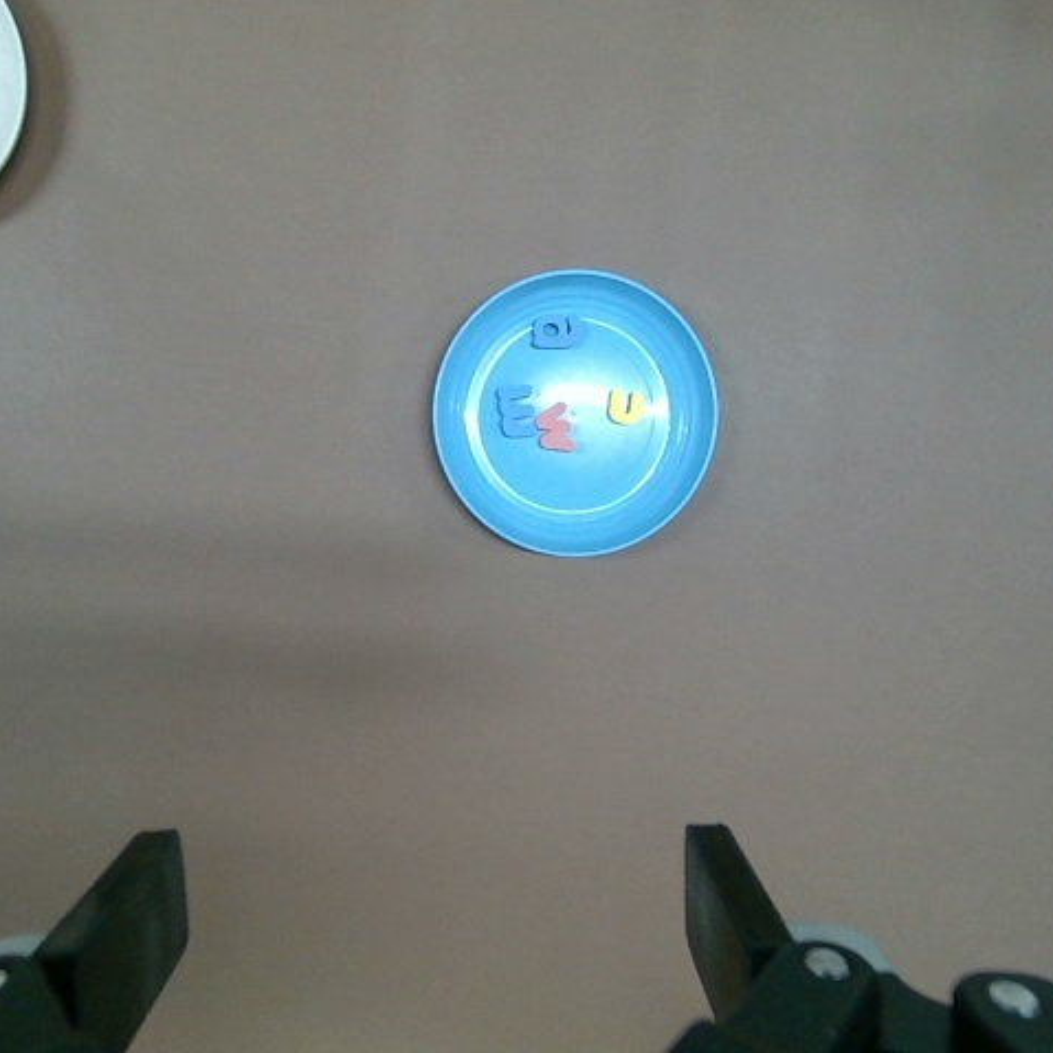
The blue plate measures eight inches across.
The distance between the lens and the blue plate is twenty-four inches.
